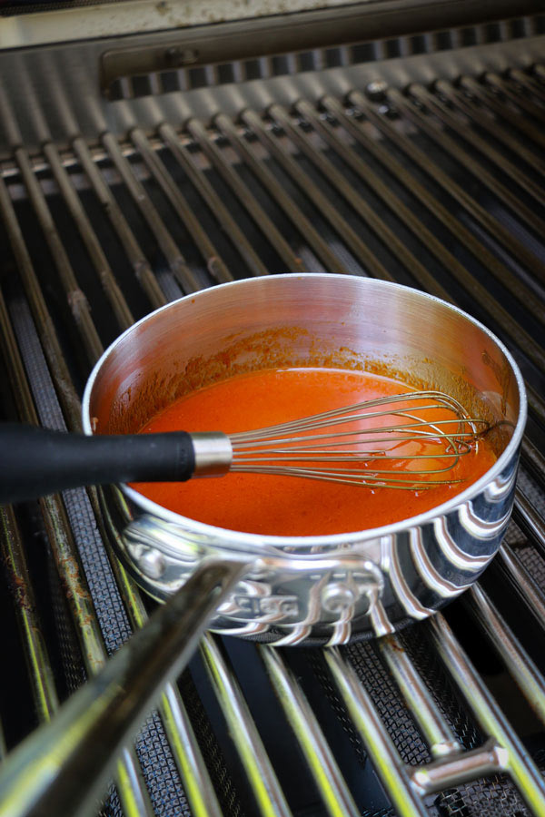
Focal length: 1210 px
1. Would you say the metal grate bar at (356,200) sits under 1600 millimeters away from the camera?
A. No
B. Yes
B. Yes
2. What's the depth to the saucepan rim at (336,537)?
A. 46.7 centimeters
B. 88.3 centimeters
A. 46.7 centimeters
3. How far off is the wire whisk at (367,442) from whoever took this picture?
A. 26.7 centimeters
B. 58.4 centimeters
B. 58.4 centimeters
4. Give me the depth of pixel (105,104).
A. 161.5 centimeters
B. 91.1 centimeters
B. 91.1 centimeters
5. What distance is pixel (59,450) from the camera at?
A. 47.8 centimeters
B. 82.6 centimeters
A. 47.8 centimeters
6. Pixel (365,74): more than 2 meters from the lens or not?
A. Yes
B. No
B. No
